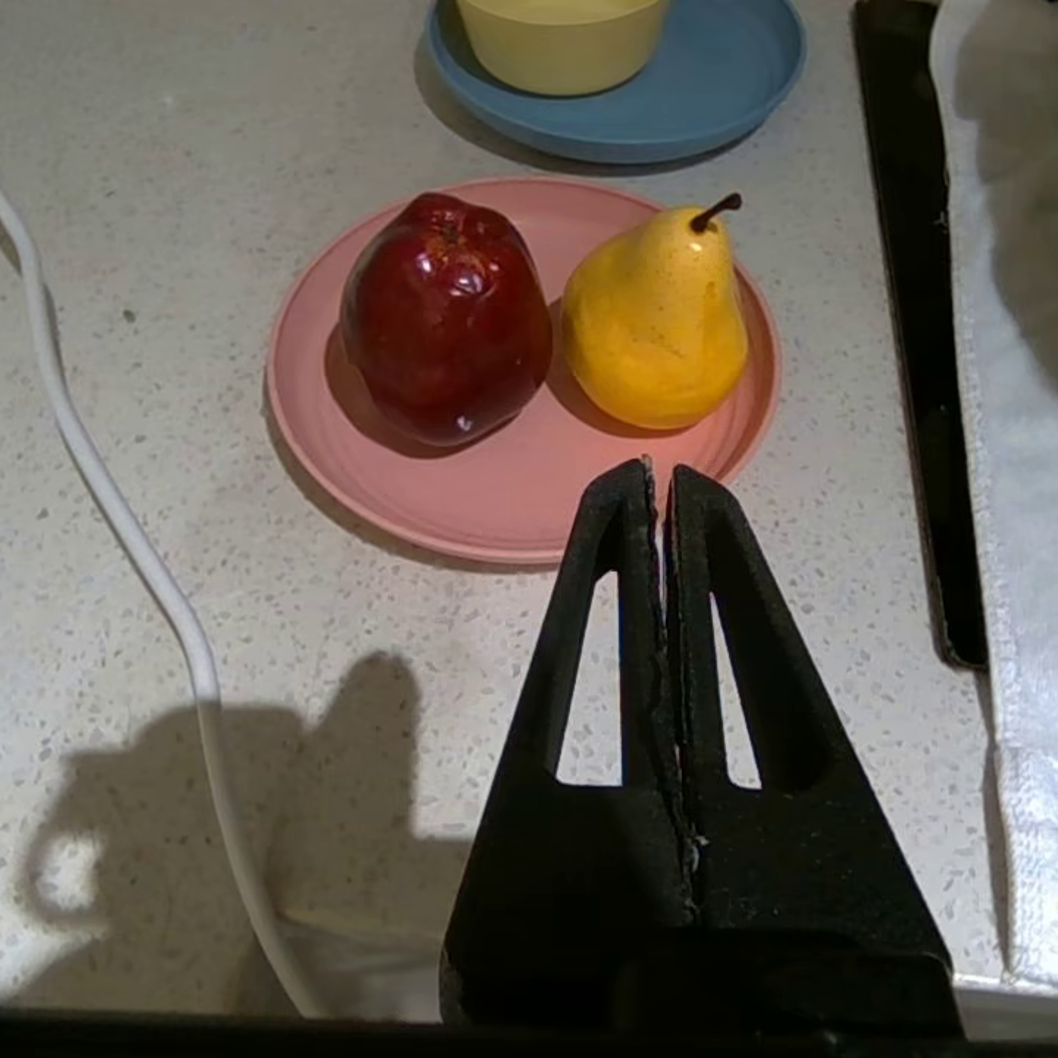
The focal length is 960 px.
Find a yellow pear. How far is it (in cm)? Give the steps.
Location: (653, 310)
Edge pixels: (649, 219), (659, 429)
Apparent span = sqrt((659 - 649)^2 + (429 - 219)^2) = 210 px
True span: about 7.8 cm
Depth = focal length * true span / apparent span = 960 * 7.8 / 210 = 35.7 cm
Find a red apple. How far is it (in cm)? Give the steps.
Location: (444, 303)
Edge pixels: (391, 222), (506, 421)
Apparent span = sqrt((506 - 391)^2 + (421 - 222)^2) = 230 px
True span: about 7.8 cm
Depth = focal length * true span / apparent span = 960 * 7.8 / 230 = 32.6 cm
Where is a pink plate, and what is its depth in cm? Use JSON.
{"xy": [476, 501], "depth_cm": 36.2}
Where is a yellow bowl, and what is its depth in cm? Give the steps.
Location: (562, 46)
Edge pixels: (472, 47), (654, 47)
Apparent span = 654 - 472 = 182 px
True span: about 9.3 cm
Depth = focal length * true span / apparent span = 960 * 9.3 / 182 = 49.1 cm
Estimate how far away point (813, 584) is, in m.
0.356
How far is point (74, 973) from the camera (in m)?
0.275
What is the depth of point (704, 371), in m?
0.350
